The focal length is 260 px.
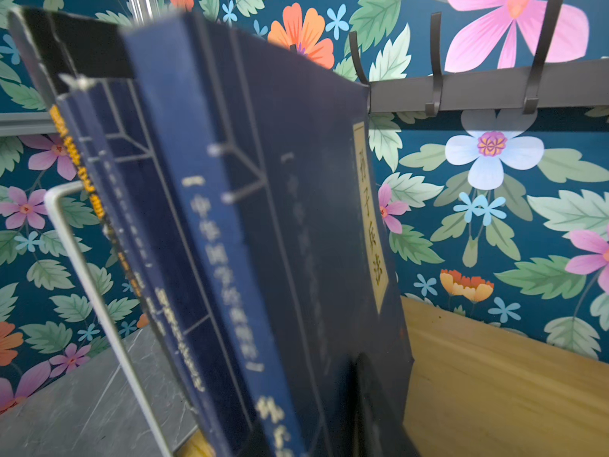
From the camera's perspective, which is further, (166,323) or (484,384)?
(484,384)

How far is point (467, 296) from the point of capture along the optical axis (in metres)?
0.326

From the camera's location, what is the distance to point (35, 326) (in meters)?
0.513

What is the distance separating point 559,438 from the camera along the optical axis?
0.140 m

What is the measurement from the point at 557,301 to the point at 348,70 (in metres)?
0.352

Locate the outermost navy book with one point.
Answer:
(280, 237)

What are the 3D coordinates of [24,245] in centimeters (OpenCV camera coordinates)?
(-47.2, 2.6, 48.2)

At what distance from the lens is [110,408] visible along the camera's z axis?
42.8cm

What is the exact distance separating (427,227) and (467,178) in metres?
0.076

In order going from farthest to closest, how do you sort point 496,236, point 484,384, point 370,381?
point 496,236
point 484,384
point 370,381

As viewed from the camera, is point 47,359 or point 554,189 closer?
point 554,189

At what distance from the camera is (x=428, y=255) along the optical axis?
0.342 m

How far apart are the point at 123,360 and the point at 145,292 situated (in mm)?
56

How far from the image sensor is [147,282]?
0.090 meters

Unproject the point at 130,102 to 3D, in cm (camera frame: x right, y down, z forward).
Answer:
(-5.0, -3.4, 7.7)

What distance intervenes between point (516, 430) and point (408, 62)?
317 mm

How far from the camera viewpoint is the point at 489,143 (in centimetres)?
25.7

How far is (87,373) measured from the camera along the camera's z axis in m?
0.491
